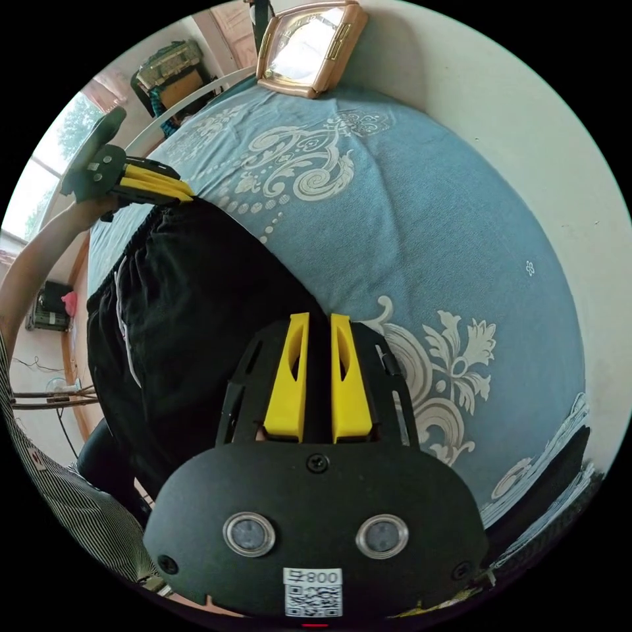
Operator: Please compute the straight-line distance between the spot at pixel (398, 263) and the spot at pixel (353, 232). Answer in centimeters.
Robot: 6.0 cm.
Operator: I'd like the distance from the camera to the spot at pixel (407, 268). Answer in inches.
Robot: 7.1 in.
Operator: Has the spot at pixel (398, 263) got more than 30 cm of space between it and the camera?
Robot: No.
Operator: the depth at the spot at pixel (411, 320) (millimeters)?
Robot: 176 mm.
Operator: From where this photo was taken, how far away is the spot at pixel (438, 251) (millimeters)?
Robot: 175 mm.
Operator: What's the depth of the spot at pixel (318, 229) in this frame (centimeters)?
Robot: 19.8 cm.
